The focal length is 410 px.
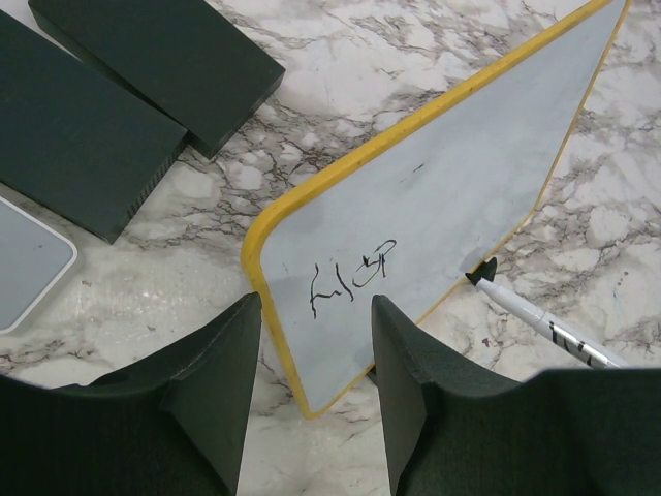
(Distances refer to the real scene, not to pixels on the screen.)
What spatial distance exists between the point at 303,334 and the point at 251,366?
74 millimetres

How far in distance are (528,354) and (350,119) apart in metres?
0.288

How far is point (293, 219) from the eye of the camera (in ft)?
0.480

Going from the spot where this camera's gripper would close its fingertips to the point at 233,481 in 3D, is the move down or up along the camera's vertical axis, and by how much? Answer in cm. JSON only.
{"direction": "down", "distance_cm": 4.4}

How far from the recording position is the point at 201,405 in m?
0.083

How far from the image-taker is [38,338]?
0.864 feet

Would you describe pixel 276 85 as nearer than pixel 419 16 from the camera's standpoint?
Yes

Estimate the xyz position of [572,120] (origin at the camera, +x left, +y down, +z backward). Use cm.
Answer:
(-19.1, -10.6, -32.0)

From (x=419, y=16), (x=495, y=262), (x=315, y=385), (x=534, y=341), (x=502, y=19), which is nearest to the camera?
(x=315, y=385)

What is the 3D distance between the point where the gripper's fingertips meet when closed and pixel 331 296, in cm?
5.2

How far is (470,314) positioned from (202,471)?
33.9 centimetres

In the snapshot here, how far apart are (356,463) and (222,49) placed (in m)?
0.349

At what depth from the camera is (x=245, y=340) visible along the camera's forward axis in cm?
12.2

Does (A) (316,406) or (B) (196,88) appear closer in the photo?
(A) (316,406)

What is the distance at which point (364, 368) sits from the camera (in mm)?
310

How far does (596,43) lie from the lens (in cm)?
25.8

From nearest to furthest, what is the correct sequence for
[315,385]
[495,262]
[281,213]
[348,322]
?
[281,213]
[348,322]
[315,385]
[495,262]

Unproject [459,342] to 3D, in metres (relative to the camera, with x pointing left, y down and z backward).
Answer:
(-0.116, 0.083, -0.374)

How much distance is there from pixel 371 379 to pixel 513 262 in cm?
19.7

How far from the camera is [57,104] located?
0.896ft

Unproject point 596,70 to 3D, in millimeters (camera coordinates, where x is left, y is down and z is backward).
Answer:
(-190, -131, -289)

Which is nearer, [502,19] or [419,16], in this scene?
[419,16]

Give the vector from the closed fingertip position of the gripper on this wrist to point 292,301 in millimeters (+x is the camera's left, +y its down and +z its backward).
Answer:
(11, 2, -30)

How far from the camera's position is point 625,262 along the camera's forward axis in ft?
1.556

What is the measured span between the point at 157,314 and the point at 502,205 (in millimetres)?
274

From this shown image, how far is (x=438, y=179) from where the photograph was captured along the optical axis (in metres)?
0.209

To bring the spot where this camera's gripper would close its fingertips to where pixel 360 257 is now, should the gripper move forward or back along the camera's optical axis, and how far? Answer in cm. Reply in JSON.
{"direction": "forward", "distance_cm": 5.2}
